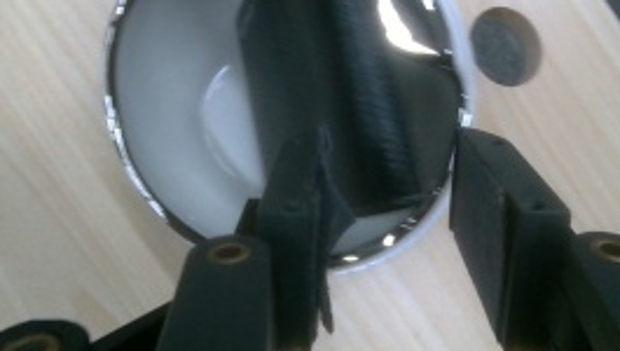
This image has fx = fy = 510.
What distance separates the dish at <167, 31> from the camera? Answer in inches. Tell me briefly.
The dish at <167, 31> is at a depth of 7.6 inches.

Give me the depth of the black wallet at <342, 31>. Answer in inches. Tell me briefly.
The black wallet at <342, 31> lies at roughly 4.8 inches from the camera.

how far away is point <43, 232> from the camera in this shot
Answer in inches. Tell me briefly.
Seen from the camera, point <43, 232> lies at a depth of 9.3 inches.

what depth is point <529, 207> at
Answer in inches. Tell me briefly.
From the viewpoint of this photo, point <529, 207> is 2.8 inches away.

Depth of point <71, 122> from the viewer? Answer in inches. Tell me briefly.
Measured from the camera, point <71, 122> is 9.5 inches away.

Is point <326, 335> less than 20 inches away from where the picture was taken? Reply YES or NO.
YES

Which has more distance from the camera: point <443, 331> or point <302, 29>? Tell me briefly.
As for point <302, 29> and point <443, 331>, the farther away is point <443, 331>.

